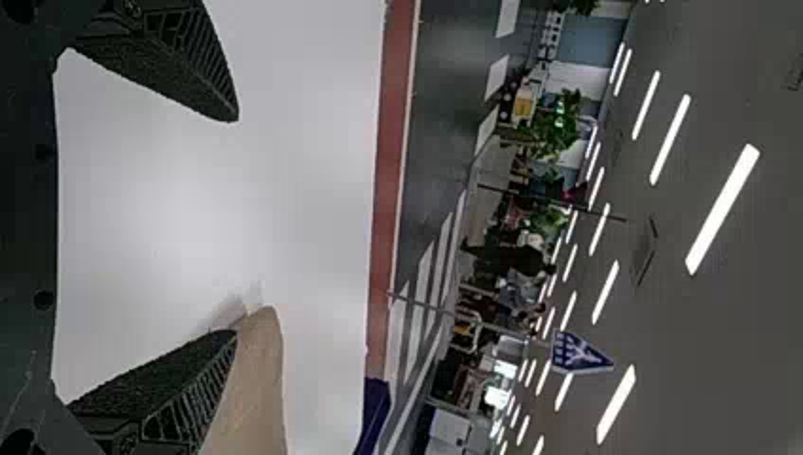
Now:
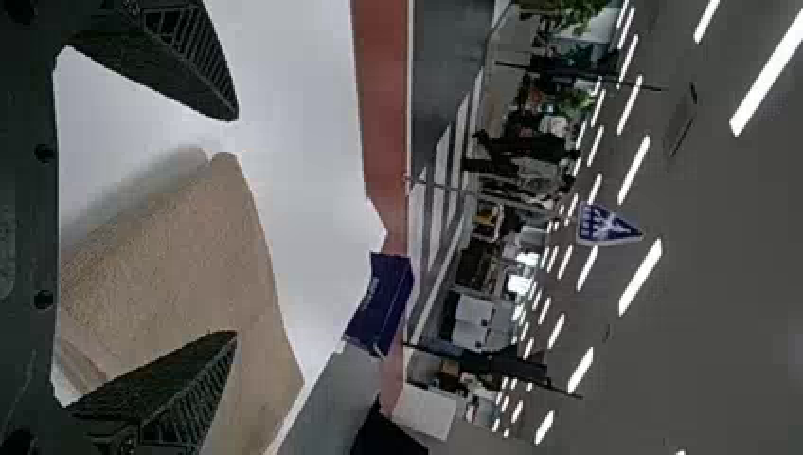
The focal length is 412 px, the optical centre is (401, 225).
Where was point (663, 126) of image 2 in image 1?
[629, 256]
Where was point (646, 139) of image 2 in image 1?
[616, 263]
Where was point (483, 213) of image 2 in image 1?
[462, 324]
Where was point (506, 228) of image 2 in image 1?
[484, 339]
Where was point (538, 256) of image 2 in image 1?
[517, 368]
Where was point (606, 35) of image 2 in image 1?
[577, 162]
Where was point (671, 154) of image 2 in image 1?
[638, 281]
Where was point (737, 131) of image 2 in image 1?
[692, 271]
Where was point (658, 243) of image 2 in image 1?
[630, 371]
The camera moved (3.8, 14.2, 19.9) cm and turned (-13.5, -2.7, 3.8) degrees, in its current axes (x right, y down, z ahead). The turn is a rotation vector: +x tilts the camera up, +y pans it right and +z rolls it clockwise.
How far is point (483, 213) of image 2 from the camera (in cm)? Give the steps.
Match in image 1: (462, 324)
Lens distortion: small
Corrected for the turn = (462, 324) rotated by (13.5, 2.7, -3.8) degrees = (483, 221)
Shift in y = 221 − 213 = 8 px, too small to triangulate
Depth by eye ≈ 861.0 cm
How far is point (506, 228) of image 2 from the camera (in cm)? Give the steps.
Match in image 1: (484, 339)
Lens distortion: small
Corrected for the turn = (484, 339) rotated by (13.5, 2.7, -3.8) degrees = (505, 234)
Shift in y = 234 − 228 = 6 px, too small to triangulate
Depth by eye ≈ 878.6 cm
